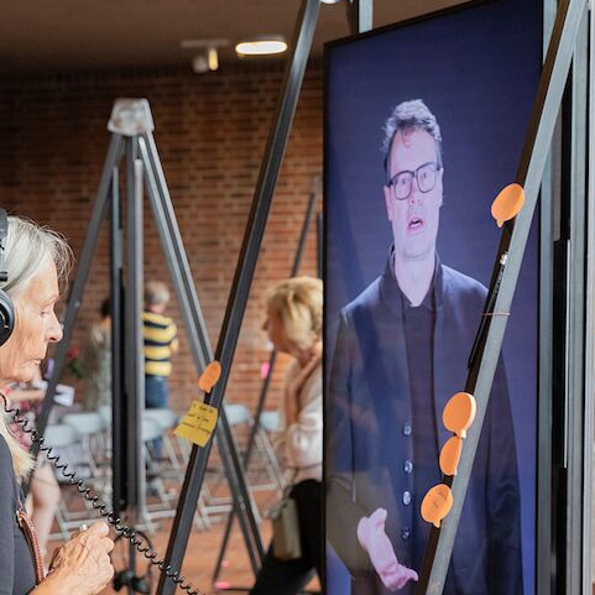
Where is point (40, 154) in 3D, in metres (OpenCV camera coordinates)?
(-2.17, -1.21, 9.88)

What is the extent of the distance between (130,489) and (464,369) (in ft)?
7.38

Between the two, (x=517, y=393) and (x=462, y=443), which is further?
(x=517, y=393)

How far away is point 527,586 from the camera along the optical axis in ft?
6.29

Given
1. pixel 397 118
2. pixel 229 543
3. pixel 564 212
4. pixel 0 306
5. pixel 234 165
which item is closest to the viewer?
pixel 0 306

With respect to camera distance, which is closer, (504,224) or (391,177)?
(504,224)

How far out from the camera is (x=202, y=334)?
3.93m

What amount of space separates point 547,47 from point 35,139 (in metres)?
8.51

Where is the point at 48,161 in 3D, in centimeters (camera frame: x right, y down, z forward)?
(-209, -115, 985)

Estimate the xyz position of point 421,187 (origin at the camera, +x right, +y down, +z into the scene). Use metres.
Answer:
(0.22, -0.20, 2.13)

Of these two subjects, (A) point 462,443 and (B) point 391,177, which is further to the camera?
(B) point 391,177

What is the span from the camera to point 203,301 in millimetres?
9715

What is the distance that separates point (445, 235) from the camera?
6.81ft

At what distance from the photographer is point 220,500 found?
8816mm

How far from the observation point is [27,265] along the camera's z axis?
1668mm

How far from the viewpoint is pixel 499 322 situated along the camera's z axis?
163cm

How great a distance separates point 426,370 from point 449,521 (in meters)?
0.54

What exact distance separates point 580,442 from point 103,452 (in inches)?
271

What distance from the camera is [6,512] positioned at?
1.49 m

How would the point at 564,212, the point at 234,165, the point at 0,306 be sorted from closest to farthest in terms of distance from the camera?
1. the point at 0,306
2. the point at 564,212
3. the point at 234,165

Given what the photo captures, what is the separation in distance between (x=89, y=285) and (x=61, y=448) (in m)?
2.42

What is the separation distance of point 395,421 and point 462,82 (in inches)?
24.7

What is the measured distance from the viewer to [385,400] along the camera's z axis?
2203 mm
